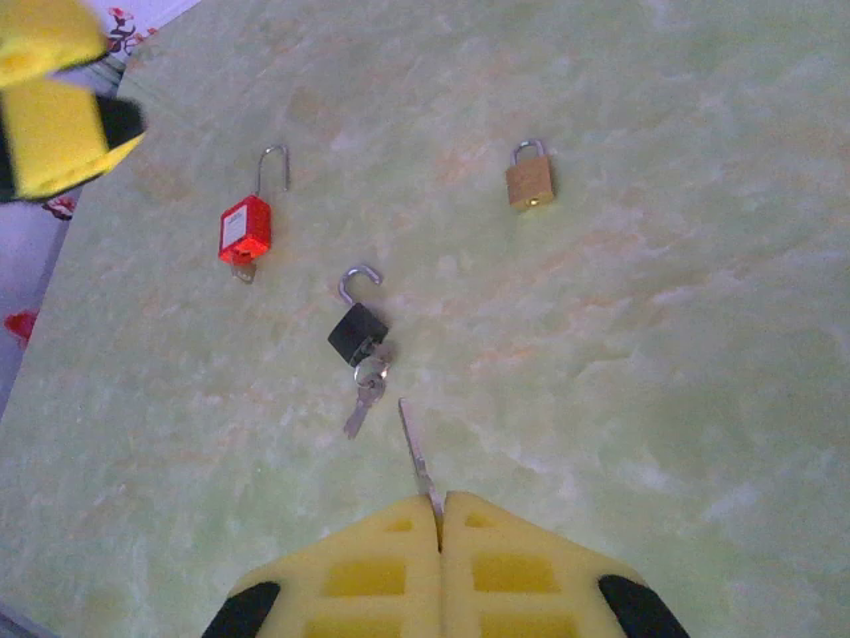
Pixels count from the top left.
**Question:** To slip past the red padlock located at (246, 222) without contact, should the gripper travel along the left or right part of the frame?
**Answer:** right

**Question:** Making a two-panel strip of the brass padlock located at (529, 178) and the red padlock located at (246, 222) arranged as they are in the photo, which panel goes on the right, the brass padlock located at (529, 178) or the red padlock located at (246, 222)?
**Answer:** the brass padlock

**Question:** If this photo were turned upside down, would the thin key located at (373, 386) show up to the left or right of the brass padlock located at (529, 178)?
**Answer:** right

